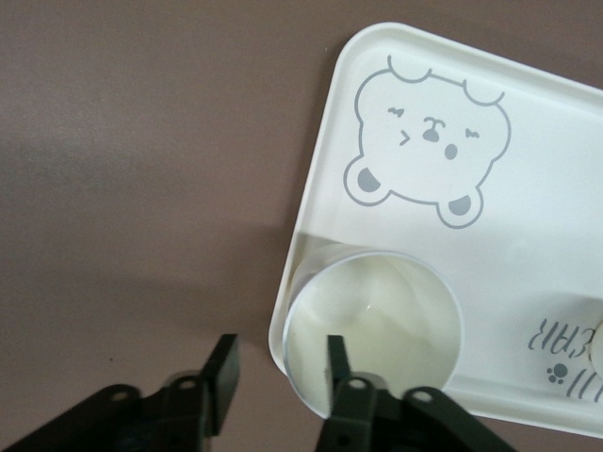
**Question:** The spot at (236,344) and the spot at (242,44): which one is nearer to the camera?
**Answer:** the spot at (236,344)

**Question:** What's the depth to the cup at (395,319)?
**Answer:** 0.217 meters

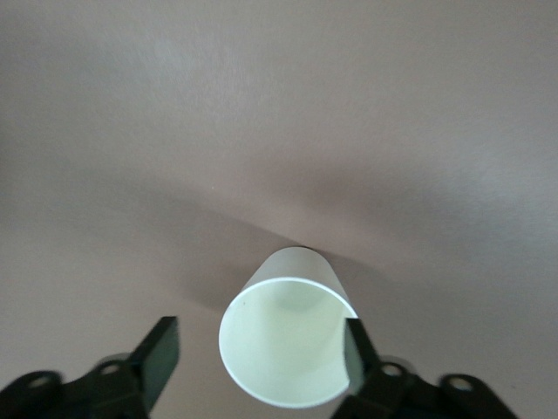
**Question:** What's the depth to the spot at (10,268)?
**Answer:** 0.269 meters

